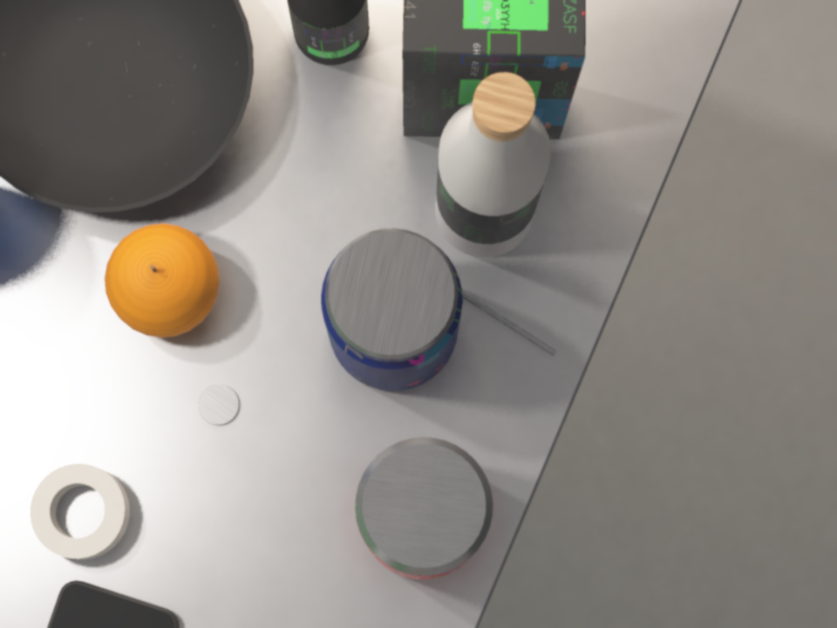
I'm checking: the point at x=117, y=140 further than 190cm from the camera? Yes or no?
No.

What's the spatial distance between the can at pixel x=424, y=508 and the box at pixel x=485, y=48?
About 24.5cm.

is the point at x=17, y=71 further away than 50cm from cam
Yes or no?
Yes.

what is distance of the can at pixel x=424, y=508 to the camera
About 95.3cm.

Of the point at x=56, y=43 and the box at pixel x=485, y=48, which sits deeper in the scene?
The point at x=56, y=43.

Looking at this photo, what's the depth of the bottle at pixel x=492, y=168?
About 92.1cm.

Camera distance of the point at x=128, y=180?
About 107.9cm.

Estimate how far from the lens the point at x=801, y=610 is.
About 182.9cm.

